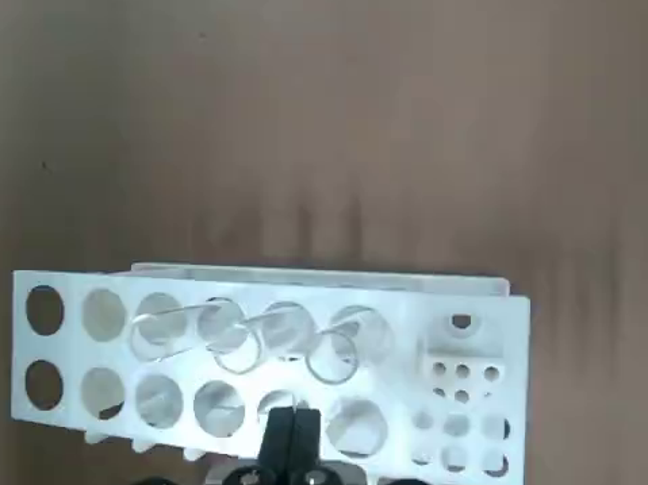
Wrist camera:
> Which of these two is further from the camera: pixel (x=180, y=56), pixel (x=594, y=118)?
Checking pixel (x=180, y=56) against pixel (x=594, y=118), the farther from the camera turns out to be pixel (x=180, y=56).
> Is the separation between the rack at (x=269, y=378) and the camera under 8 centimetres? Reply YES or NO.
NO.
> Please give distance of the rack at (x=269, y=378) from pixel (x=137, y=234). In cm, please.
Straight-line distance, the rack at (x=269, y=378) to pixel (x=137, y=234): 17.1 centimetres.
